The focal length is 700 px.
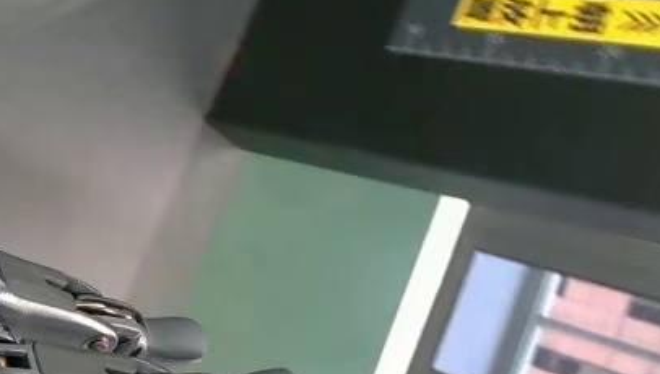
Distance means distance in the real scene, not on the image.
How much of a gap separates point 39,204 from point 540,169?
204 mm

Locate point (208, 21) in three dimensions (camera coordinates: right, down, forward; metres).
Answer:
(-0.061, -0.082, 0.351)

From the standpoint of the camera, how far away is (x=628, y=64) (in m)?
0.280

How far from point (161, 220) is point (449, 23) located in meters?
0.166

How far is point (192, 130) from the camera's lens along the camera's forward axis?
1.169ft

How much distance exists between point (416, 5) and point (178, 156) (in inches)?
5.34

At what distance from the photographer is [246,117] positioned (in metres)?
0.350

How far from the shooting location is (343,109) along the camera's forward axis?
1.071 feet

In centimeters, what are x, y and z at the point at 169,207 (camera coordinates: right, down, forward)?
(-8.2, 1.0, 35.1)

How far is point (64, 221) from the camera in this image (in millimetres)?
299

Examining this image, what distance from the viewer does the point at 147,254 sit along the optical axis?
1.128 feet

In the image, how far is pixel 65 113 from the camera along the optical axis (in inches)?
11.42

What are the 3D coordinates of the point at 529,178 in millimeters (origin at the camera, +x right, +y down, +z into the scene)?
(76, -3, 278)

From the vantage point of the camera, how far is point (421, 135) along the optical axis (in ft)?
1.000

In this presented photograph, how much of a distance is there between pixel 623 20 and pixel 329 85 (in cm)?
12.5

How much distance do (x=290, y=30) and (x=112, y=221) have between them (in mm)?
130

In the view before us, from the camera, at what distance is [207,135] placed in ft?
1.195

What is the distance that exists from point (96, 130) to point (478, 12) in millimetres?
175
